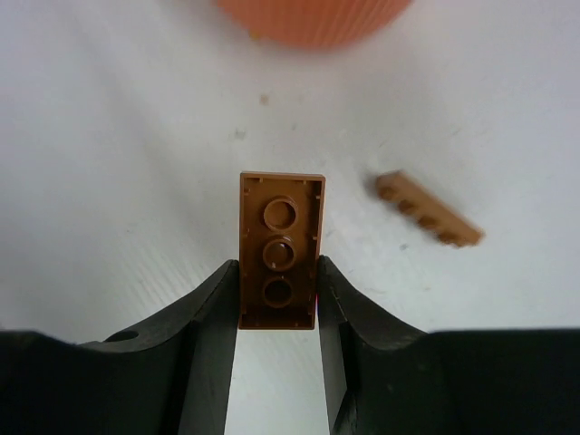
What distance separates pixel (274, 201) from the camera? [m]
It's roughly 0.129 m from the lens.
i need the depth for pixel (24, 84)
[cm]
Pixel (24, 84) sits about 20.9 cm away.
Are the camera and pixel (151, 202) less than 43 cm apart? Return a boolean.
True
